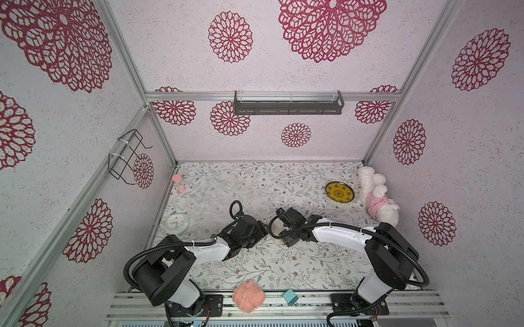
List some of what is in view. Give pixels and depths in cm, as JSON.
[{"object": "pink fluffy ball", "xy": [249, 296], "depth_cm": 72.3}, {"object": "white round clock", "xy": [177, 223], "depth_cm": 94.5}, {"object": "small pink cup", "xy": [181, 188], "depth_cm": 108.3}, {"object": "aluminium front rail frame", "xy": [128, 305], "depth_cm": 77.1}, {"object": "white plush poodle pink shirt", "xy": [374, 189], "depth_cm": 93.8}, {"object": "teal small cube", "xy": [290, 296], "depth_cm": 76.0}]
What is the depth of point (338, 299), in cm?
76.1
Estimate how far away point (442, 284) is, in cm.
76.0
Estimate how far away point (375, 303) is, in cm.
61.2
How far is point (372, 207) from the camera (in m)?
0.95
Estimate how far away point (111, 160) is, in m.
0.72
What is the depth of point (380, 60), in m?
0.84
